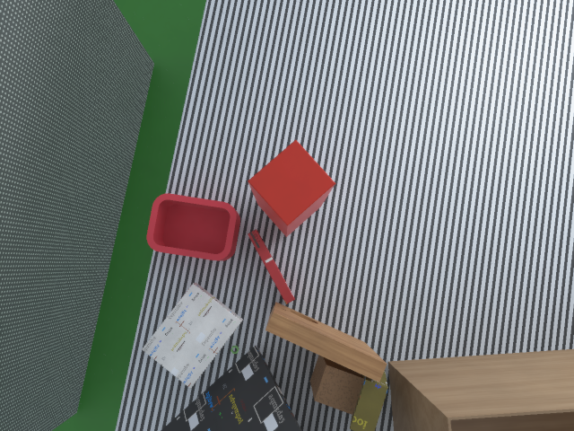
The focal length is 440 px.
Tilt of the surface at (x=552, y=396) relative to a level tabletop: 90 deg
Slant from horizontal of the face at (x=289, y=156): 0 deg
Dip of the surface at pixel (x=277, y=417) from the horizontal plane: 57 deg
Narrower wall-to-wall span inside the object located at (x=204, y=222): 5.8 centimetres
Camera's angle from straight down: 6 deg
